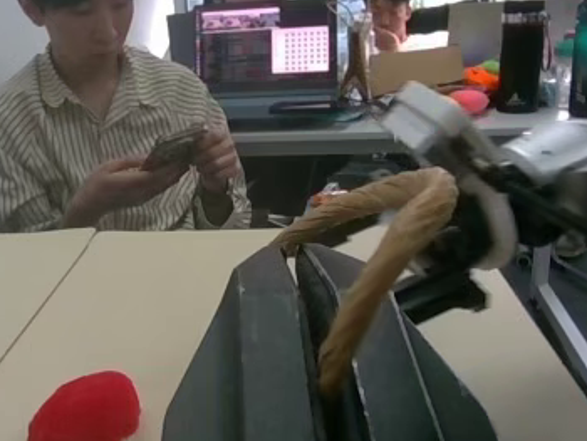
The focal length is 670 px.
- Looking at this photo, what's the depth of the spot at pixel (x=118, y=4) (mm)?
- roughly 982 millimeters
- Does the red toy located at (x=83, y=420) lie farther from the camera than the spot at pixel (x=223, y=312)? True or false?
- true
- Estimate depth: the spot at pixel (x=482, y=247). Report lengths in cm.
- roughly 36.6 centimeters
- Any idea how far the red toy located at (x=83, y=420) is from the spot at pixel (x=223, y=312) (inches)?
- roughly 14.4 inches
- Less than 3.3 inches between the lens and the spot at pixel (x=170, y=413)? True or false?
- true
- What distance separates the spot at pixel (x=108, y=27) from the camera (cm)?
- roughly 99.0 centimeters
